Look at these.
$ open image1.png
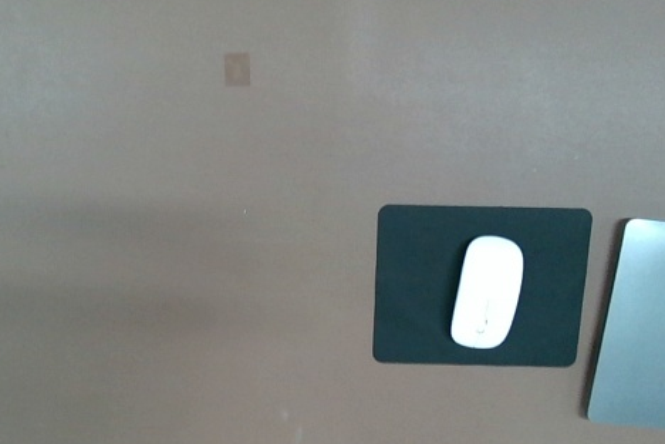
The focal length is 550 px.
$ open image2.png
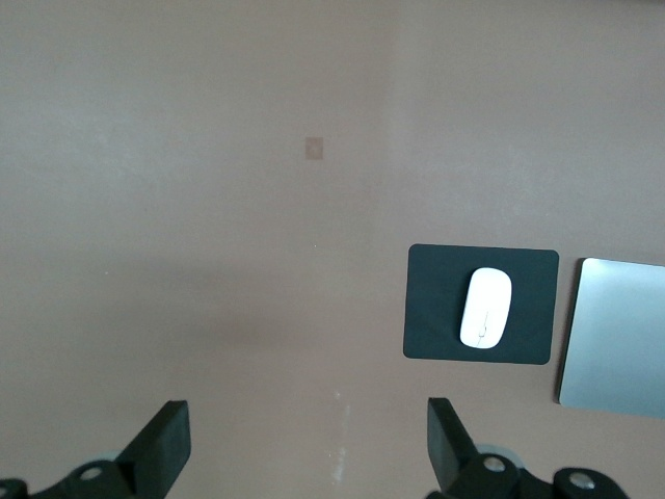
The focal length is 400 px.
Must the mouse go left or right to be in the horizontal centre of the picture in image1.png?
Left
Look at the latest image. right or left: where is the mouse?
Right
